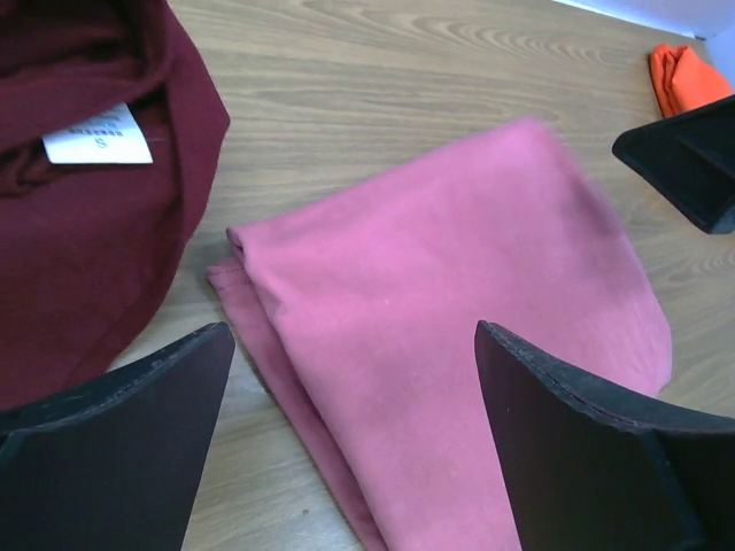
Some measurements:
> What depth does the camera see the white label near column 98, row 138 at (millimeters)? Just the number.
145
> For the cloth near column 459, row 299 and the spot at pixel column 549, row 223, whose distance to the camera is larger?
spot at pixel column 549, row 223
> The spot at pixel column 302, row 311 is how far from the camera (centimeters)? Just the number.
21.5
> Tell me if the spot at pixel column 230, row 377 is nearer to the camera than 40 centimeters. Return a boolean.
True
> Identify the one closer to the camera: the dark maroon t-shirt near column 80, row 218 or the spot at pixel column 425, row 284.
dark maroon t-shirt near column 80, row 218
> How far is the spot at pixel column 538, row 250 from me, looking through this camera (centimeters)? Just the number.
30.0
